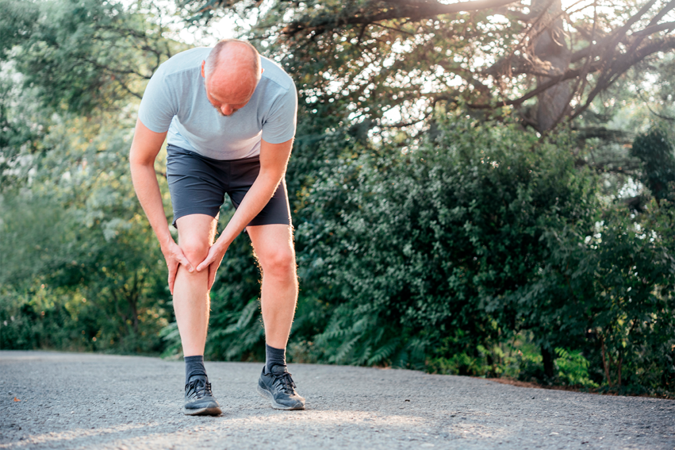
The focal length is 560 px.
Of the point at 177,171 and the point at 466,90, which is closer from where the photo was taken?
the point at 177,171

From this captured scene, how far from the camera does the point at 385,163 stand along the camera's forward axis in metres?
6.86

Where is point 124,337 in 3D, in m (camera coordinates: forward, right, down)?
(17.03, -6.48, 3.42)

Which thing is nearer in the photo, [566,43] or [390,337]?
[390,337]

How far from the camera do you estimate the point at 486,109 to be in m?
8.73

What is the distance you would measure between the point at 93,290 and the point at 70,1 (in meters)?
9.40

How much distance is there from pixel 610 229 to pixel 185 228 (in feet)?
11.2

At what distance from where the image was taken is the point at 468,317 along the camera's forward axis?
19.4 ft

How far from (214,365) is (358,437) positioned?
221 inches

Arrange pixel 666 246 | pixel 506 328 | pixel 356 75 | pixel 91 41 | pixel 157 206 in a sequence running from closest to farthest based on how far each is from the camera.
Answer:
pixel 157 206
pixel 666 246
pixel 506 328
pixel 356 75
pixel 91 41

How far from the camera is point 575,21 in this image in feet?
28.3

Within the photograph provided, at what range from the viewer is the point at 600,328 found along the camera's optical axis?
15.2 feet

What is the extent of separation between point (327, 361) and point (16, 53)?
29.5ft

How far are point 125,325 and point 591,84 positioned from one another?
47.0 ft

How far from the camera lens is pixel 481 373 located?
6.00 meters

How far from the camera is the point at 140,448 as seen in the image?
1.88 meters

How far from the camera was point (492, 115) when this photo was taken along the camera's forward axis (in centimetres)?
865

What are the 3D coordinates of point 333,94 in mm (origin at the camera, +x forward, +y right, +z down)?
(8664, -56, -2024)

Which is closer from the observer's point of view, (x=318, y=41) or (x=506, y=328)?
(x=506, y=328)

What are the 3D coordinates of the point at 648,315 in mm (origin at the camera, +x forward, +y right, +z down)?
(4281, 2387, 697)

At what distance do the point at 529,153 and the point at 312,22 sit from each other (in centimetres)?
315

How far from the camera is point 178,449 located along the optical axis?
1.89 meters

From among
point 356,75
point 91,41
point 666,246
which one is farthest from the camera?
point 91,41
